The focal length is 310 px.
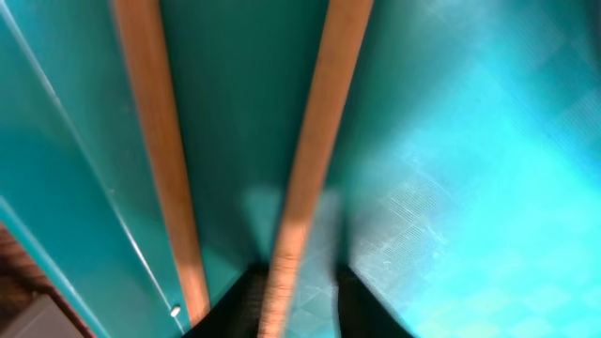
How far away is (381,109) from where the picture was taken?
0.064 m

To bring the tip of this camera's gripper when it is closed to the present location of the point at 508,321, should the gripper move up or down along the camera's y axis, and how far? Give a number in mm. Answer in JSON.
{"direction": "down", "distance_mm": 20}

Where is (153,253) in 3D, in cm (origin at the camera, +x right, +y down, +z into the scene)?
(-4.6, 2.6, 9.3)

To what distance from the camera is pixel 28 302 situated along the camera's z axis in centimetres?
10.6

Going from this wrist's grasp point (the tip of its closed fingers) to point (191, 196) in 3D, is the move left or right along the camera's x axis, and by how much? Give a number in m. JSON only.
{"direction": "left", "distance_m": 0.028}

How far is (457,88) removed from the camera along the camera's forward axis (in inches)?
2.42

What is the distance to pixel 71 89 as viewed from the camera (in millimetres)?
66

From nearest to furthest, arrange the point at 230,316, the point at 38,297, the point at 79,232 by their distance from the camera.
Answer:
1. the point at 230,316
2. the point at 79,232
3. the point at 38,297

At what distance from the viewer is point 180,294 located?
0.340 feet

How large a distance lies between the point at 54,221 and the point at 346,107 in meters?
0.078

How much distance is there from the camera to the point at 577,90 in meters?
0.061

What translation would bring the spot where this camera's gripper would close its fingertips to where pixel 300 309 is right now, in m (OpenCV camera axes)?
(0.000, 0.015, 0.011)

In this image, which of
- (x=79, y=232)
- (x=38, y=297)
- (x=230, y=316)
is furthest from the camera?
(x=38, y=297)

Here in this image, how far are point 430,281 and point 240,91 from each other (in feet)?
0.263

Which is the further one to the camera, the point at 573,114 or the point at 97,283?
the point at 97,283

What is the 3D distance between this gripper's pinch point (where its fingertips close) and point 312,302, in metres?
0.015

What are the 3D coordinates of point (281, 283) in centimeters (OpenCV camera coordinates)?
(-0.6, 3.6, 9.6)

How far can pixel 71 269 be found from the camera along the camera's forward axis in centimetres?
8.4

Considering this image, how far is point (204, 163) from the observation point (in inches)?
2.96

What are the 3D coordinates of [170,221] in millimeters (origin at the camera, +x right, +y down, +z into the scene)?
(-35, 14, 82)

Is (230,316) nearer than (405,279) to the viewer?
Yes

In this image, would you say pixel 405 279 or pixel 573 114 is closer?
pixel 573 114

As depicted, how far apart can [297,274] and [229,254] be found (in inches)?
0.87

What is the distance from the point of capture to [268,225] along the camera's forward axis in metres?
0.085
